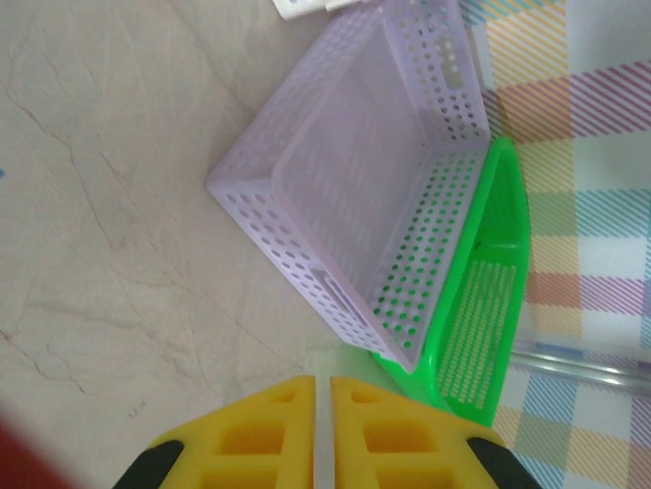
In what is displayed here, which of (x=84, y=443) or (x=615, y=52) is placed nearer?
(x=84, y=443)

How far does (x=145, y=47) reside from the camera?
24.5 centimetres

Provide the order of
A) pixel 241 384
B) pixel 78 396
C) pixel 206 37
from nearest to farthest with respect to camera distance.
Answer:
pixel 78 396
pixel 206 37
pixel 241 384

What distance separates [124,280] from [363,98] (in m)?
0.307

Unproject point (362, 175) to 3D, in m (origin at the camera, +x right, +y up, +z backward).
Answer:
(0.047, 0.076, -0.434)

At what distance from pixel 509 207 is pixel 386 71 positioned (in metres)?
0.309

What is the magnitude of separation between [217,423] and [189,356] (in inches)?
9.02

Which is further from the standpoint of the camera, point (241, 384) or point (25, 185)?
point (241, 384)

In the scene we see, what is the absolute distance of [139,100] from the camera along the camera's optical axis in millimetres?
243

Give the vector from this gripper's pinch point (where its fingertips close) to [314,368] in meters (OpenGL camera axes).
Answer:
(-0.006, -0.084, -0.298)

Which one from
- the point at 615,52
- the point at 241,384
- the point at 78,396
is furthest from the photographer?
the point at 615,52

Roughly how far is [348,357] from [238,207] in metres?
0.233

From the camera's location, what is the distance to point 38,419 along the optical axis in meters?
0.210

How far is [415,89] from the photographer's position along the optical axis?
0.500m

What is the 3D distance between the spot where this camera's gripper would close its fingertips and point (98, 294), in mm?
189

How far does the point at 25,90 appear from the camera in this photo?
19.8 centimetres

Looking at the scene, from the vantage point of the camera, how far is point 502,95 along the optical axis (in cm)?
54.8

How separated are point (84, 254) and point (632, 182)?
648mm

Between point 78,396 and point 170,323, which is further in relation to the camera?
point 170,323

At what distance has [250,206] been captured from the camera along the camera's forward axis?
0.268m

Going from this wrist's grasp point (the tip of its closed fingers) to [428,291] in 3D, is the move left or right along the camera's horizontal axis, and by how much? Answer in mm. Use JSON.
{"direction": "right", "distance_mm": 113}

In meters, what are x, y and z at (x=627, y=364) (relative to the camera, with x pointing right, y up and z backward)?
(0.589, -0.226, -0.757)

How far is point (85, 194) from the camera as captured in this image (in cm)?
22.2

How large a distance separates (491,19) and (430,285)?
1.136 feet

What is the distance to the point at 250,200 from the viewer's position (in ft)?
0.852

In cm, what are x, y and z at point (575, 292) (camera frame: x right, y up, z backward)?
(45.9, -8.4, -71.0)

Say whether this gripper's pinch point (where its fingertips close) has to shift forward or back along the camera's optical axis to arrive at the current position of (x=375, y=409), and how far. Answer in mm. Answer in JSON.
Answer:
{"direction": "back", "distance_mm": 20}
